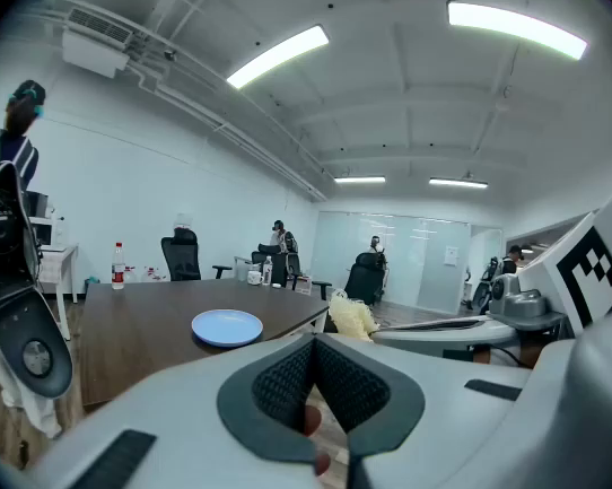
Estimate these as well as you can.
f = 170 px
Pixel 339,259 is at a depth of 5.64 metres.
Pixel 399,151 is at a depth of 3.99 metres.
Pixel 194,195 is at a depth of 2.84 metres.
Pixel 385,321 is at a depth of 3.29 metres.
